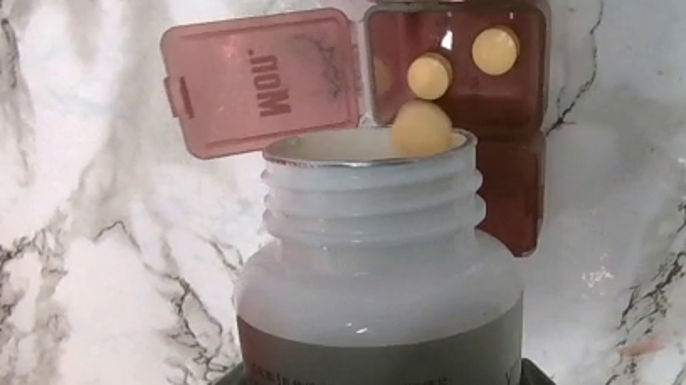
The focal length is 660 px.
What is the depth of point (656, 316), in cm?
18.0
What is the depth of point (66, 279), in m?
0.245
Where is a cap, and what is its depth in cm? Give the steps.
Position in the image: (253, 84)
Edge pixels: (167, 95), (356, 73)
Size in pixels = √((356 - 167)² + (95 - 73)²) = 190 px
True size ≈ 3.9 cm
Depth = focal length × true size / size in pixels = 660 × 3.9 / 190 = 13.5 cm
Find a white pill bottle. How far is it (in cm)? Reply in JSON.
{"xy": [379, 305], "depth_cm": 9.4}
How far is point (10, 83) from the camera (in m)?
0.201
